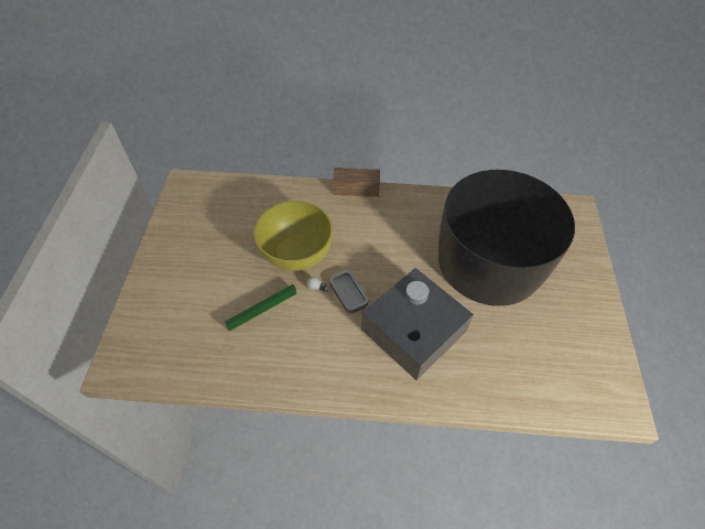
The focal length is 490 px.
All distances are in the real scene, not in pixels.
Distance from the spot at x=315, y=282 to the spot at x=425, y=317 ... 21.2 centimetres
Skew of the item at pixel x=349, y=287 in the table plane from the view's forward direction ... 29 deg
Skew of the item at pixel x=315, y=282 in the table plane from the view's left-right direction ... 25 deg
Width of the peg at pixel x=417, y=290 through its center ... 3.7 centimetres
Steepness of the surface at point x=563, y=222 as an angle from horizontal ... 89 deg
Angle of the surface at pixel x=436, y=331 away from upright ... 90 deg
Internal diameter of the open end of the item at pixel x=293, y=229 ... 13.6 centimetres
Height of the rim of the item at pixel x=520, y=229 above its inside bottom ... 13.1 centimetres
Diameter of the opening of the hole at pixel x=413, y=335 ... 2.1 centimetres
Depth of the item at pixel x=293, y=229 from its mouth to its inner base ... 6.3 centimetres
